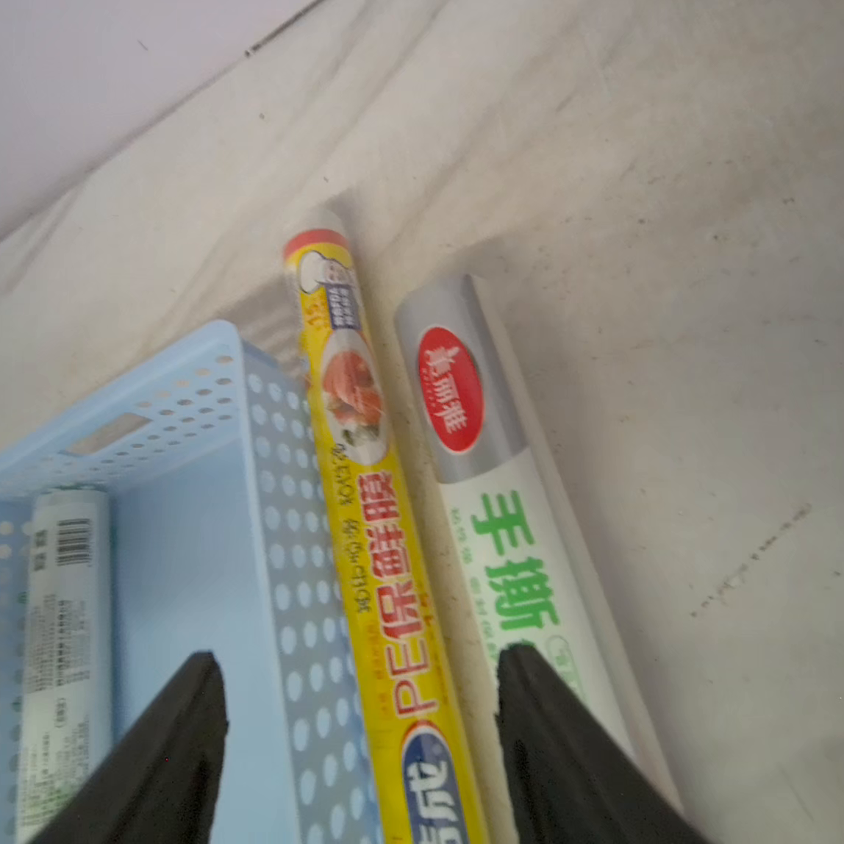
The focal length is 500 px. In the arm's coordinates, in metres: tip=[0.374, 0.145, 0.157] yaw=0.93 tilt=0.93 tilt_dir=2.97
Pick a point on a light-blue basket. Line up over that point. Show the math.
Light-blue basket: at (226, 566)
Going straight down, the gripper lands at: (511, 629)
Gap right in the image ≈ -0.176 m
Gap up in the image ≈ 0.021 m
Image right, in the arm's axes = (cos(yaw), sin(yaw)) = (cos(0.93), sin(0.93)) = (0.598, 0.802)
Image up, in the arm's axes = (-sin(yaw), cos(yaw)) = (-0.802, 0.598)
Move = gap right × image right + gap up × image up = -0.176 × (0.598, 0.802) + 0.021 × (-0.802, 0.598) = (-0.122, -0.129) m
New position = tip + move = (0.374, 0.145) + (-0.122, -0.129) = (0.252, 0.016) m
Distance to move = √((-0.122)² + (-0.129)²) = 0.178 m
Already lined up (within 0.02 m)? 0.178 ≥ 0.02, so no
